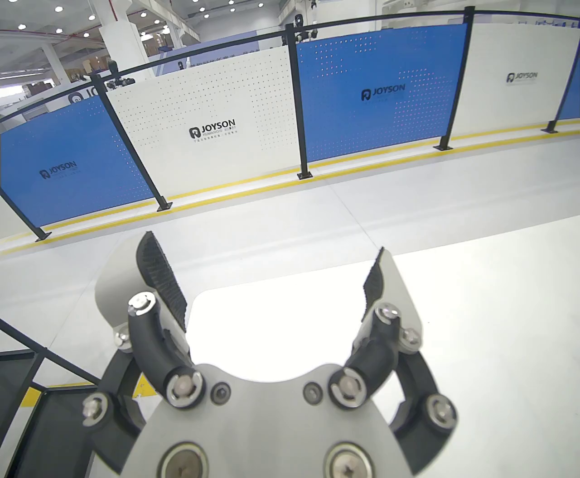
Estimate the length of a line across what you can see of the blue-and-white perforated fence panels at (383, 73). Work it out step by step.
Physical size ≈ 91.9 cm
Edges: (377, 31), (394, 145)
Size in pixels = sqrt((394 - 377)^2 + (145 - 31)^2) = 115 px
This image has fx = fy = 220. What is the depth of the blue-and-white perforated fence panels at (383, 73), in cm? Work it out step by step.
Depth = focal length * physical size / size in pixels = 220 * 91.9 / 115 = 175.8 cm
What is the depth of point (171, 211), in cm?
204.5
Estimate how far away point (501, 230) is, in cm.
121.4
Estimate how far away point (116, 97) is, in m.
1.552
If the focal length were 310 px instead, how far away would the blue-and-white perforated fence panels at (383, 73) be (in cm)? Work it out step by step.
Depth = focal length * physical size / size in pixels = 310 * 91.9 / 115 = 247.7 cm
